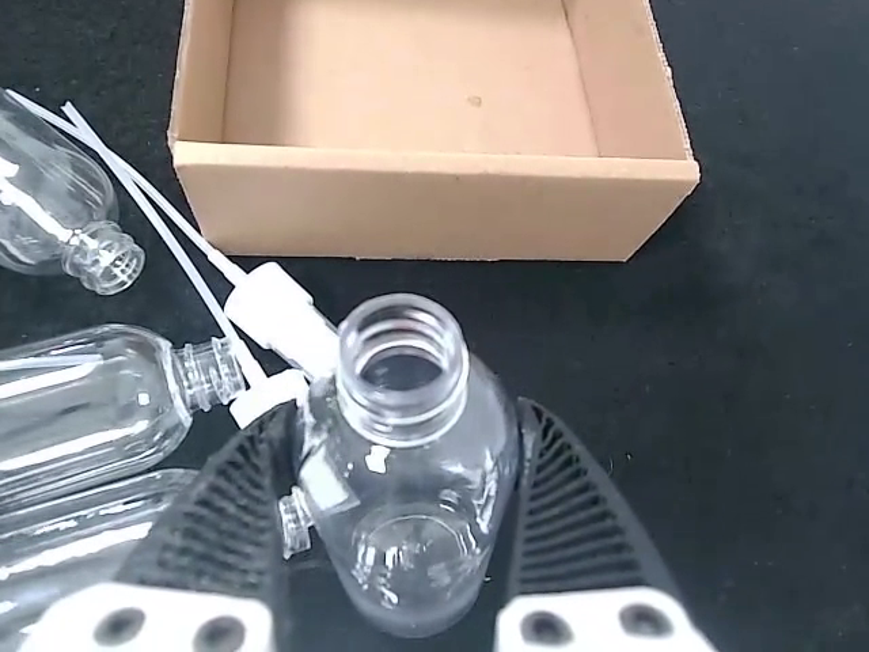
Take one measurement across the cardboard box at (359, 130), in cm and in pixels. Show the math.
True size ≈ 14.8 cm
Edge pixels: (170, 130), (685, 130)
Apparent size = 685 − 170 = 515 px
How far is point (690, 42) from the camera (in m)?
0.272
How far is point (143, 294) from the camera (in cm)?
19.5
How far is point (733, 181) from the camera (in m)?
0.247
